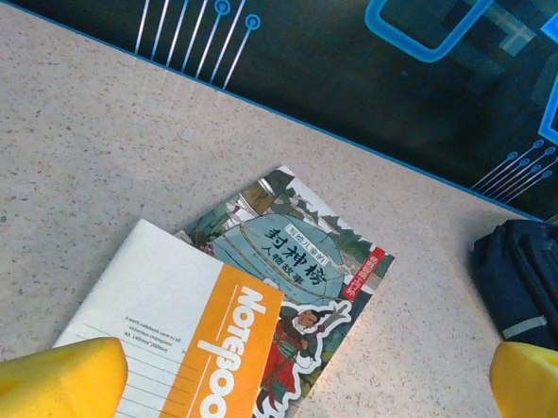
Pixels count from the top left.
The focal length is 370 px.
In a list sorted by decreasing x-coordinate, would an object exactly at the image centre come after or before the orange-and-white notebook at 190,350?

before

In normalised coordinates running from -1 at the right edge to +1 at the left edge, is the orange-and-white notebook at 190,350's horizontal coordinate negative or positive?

positive

